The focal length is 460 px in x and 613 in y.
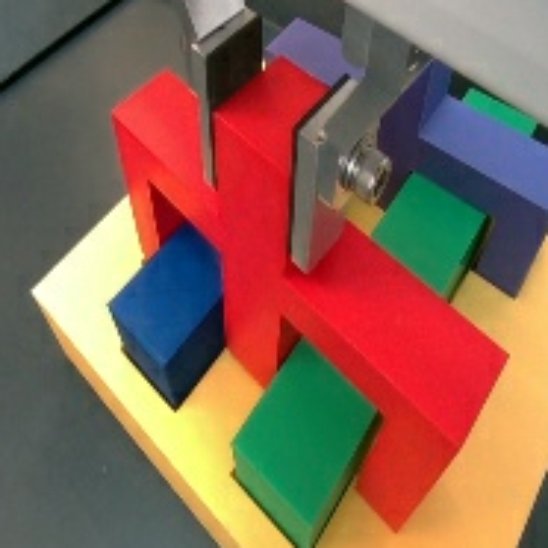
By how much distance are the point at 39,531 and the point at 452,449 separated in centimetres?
20.9

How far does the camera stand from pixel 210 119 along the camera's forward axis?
0.14 m

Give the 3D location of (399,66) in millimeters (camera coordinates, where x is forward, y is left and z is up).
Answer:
(106, -28, 35)

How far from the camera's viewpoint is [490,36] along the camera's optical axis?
0.223 feet

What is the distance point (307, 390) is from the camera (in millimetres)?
176

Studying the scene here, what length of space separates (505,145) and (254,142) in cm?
13.9

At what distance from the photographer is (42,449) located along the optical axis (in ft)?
0.82

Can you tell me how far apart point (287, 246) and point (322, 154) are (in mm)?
34

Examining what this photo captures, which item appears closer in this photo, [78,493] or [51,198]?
[78,493]

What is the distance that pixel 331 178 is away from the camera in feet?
0.39

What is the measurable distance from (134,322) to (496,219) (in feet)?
0.54

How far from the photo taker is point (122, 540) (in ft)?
0.74

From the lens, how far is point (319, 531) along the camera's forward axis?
17.5 cm

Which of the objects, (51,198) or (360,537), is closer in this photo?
(360,537)

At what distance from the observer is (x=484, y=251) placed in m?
0.23

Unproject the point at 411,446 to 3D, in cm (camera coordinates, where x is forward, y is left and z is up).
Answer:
(14.3, -4.2, -4.0)

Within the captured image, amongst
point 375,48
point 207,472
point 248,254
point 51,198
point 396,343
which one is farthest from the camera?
point 51,198

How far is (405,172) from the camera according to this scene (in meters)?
0.24

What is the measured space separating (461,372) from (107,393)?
166 mm

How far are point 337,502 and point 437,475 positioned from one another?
0.172 ft

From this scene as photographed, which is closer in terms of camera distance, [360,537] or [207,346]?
[360,537]

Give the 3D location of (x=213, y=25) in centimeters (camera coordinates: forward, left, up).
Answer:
(13.2, 1.7, 5.3)

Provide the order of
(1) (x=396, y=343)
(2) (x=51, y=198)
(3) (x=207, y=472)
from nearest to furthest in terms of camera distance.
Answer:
1. (1) (x=396, y=343)
2. (3) (x=207, y=472)
3. (2) (x=51, y=198)
